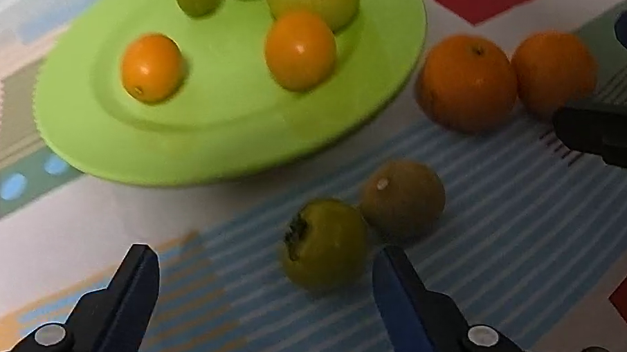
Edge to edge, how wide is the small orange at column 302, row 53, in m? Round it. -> Approximately 0.03 m.
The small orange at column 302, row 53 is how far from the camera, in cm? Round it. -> About 18 cm.
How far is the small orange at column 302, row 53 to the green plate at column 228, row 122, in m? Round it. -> About 0.04 m, straight-line.
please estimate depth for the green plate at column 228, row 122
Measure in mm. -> Estimated at 186 mm.
